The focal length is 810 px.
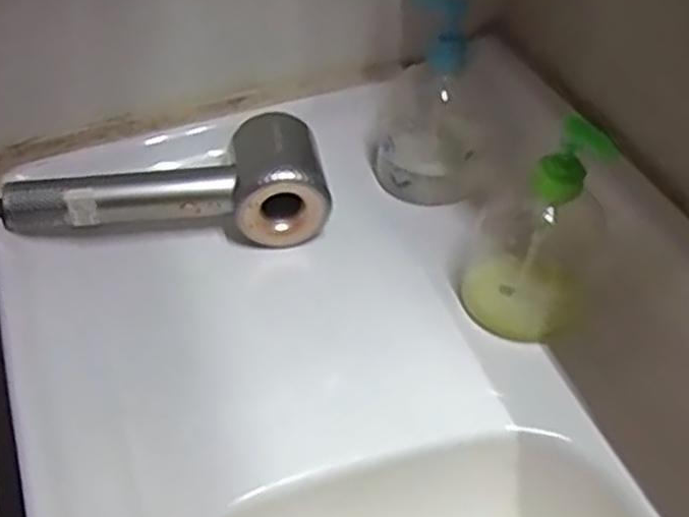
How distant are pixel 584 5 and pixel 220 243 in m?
0.369

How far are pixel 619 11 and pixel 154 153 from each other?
0.406 metres

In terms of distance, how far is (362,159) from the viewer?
72.5 centimetres

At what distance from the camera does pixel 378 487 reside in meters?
0.540

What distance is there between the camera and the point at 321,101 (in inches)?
29.92

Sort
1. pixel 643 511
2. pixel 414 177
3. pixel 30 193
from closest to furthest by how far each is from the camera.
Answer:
pixel 643 511 < pixel 30 193 < pixel 414 177

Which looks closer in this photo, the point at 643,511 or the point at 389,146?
the point at 643,511

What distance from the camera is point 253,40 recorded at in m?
0.718

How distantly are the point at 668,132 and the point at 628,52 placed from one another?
75 mm

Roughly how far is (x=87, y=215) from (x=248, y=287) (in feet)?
0.482

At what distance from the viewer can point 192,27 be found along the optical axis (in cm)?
68.9

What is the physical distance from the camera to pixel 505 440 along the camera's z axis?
1.787 feet

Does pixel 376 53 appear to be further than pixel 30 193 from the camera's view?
Yes

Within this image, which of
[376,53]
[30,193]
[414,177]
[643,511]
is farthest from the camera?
[376,53]

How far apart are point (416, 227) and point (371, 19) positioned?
0.189 meters

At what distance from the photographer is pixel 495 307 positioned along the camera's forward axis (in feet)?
1.967

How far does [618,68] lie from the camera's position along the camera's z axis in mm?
733

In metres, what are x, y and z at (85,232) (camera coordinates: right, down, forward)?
(-0.211, -0.022, 0.640)

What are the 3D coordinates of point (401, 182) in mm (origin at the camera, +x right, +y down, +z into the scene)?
(45, -63, 691)

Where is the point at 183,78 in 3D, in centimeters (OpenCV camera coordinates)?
(-14.6, -16.2, 72.2)

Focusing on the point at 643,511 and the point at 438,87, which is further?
the point at 438,87

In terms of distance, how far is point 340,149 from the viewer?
719 mm

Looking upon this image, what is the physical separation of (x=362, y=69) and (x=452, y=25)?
6.41 inches
